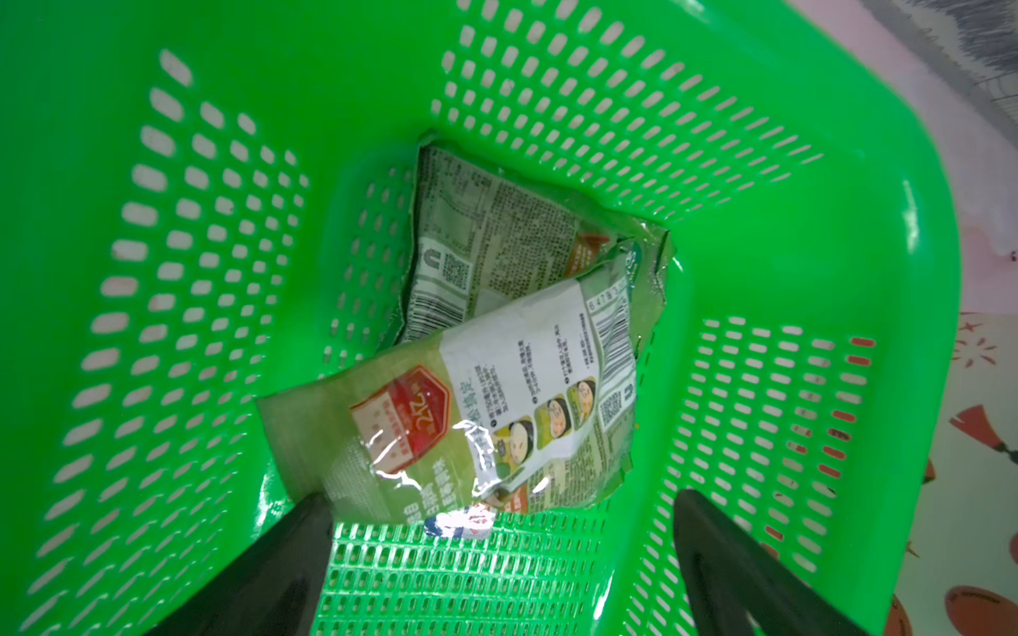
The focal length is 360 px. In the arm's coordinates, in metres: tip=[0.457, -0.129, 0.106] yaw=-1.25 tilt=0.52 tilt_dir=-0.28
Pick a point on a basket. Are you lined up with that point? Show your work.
Basket: pixel (213, 133)
Going straight down, the gripper lands at: (485, 478)
Gap right in the picture ≈ -0.070 m
Gap up in the picture ≈ 0.093 m
Picture right, in the arm's axes = (cos(yaw), sin(yaw)) = (cos(-1.25), sin(-1.25)) = (0.315, -0.949)
Picture up, in the arm's axes = (-sin(yaw), cos(yaw)) = (0.949, 0.315)
Move = gap right × picture right + gap up × picture up = -0.070 × (0.315, -0.949) + 0.093 × (0.949, 0.315) = (0.066, 0.096) m
Target = tip + move = (0.457, -0.129) + (0.066, 0.096) = (0.523, -0.033) m
Length of the move = √(0.066² + 0.096²) = 0.116 m
Lined up (within 0.02 m)? 0.116 ≥ 0.02, so no
